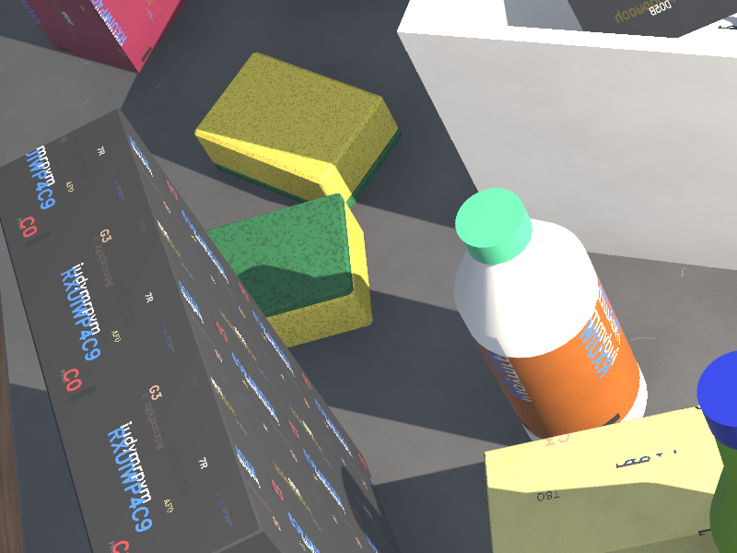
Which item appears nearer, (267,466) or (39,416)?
(267,466)

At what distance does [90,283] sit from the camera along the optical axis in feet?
2.583

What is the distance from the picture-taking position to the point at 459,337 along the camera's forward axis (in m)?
1.075

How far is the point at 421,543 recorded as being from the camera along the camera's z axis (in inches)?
40.08

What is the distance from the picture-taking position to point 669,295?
1047 mm

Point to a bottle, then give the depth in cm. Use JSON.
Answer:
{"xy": [543, 320], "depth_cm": 92.5}

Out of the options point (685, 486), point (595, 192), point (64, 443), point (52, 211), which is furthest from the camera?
point (595, 192)

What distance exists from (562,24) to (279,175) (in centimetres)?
16.7

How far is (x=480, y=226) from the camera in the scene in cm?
90.8

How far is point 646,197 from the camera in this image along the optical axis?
1.014 metres

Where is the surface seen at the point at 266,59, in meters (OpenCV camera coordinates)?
(-0.055, -0.117, 1.173)

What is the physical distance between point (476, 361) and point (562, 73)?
177 mm

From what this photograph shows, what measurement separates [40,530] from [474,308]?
0.951 ft

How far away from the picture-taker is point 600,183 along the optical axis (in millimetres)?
1017

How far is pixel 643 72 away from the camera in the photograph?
92.6 cm

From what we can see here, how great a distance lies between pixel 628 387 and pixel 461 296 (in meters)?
0.103

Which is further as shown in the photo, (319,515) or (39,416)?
(39,416)

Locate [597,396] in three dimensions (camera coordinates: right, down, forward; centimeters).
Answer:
(10.3, 5.4, 97.7)
